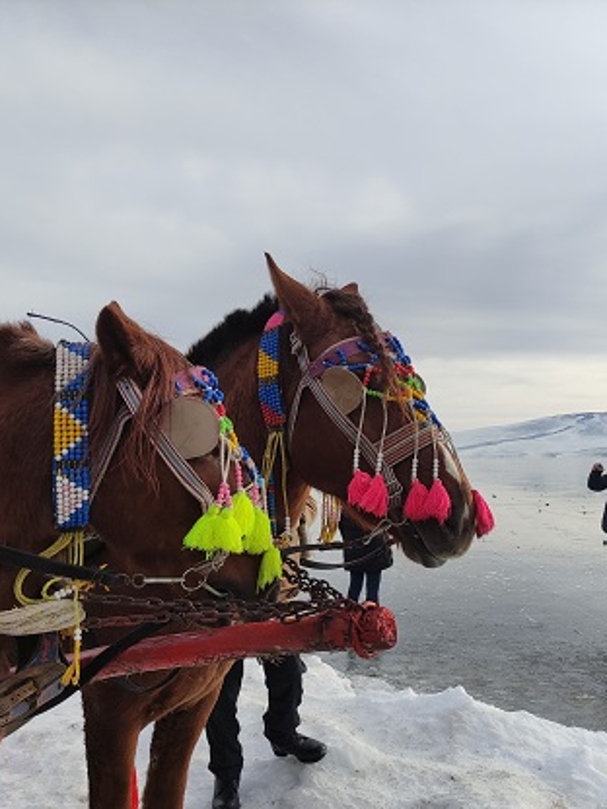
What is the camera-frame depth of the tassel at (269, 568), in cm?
156.0
